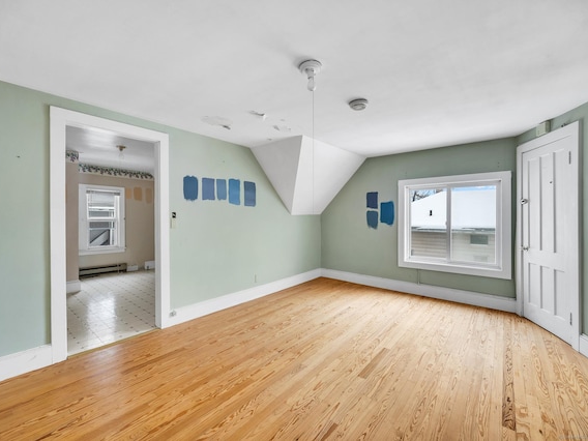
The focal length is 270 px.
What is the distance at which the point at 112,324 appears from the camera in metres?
3.20

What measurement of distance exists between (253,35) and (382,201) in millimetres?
3858

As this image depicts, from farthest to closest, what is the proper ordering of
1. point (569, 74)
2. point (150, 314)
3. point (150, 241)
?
point (150, 241) → point (150, 314) → point (569, 74)

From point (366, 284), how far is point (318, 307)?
1.61 m

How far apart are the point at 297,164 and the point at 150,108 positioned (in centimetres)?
201

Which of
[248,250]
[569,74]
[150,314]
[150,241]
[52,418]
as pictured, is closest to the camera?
[52,418]

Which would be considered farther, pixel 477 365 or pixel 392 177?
pixel 392 177

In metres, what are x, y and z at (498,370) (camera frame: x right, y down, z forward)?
(1.73, 1.27, 2.38)

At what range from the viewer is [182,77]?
6.81 feet

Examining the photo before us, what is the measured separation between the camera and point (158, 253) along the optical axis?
3.13 metres

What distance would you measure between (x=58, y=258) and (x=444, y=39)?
3.43 metres

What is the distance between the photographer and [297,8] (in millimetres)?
1388

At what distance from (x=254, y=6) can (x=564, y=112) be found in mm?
3403

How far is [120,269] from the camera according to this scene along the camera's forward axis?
626cm

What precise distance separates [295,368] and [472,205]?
11.9 feet

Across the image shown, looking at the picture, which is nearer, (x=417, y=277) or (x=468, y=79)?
(x=468, y=79)

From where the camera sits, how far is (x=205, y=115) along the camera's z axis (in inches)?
113

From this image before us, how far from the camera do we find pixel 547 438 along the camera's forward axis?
5.43ft

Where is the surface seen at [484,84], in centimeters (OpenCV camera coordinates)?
(156, -112, 230)

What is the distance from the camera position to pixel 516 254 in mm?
3780

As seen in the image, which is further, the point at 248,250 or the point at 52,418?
the point at 248,250

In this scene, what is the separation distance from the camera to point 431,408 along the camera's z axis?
6.20ft

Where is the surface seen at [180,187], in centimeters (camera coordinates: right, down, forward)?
(-142, -40, 332)
